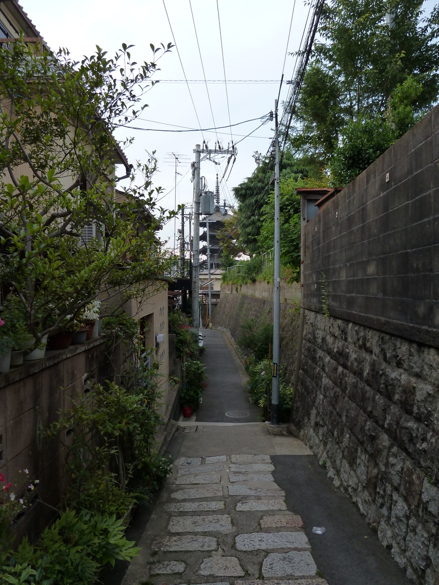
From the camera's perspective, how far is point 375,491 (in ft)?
15.1

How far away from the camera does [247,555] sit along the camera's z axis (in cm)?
414

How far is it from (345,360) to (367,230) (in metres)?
2.06

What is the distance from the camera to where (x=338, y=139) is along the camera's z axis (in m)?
14.9

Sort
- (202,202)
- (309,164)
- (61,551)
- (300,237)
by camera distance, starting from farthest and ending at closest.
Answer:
(202,202) > (309,164) > (300,237) > (61,551)

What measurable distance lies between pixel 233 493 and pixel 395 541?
2351mm

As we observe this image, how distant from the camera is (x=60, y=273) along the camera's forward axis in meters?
3.06

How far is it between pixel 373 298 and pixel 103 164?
3552 millimetres

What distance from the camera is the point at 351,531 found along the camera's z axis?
4.64 meters

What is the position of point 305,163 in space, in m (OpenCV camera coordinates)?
(3.48, -5.21, 17.17)

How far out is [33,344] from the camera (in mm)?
3385

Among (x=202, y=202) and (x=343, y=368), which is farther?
(x=202, y=202)

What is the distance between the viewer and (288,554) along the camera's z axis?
4156 millimetres

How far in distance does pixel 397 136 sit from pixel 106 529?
8.24 meters

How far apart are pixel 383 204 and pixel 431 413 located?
2.56 m

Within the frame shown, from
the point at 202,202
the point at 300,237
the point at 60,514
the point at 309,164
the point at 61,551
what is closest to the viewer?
the point at 61,551

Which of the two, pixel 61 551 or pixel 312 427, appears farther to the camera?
pixel 312 427

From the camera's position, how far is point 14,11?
801 centimetres

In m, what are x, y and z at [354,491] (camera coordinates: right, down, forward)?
(1.67, 2.45, 5.25)

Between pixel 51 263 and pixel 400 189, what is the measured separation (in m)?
3.58

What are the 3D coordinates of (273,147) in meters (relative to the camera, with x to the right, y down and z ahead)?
(1.56, -4.19, 12.28)

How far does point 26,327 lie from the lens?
3281mm

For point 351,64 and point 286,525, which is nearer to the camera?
point 286,525
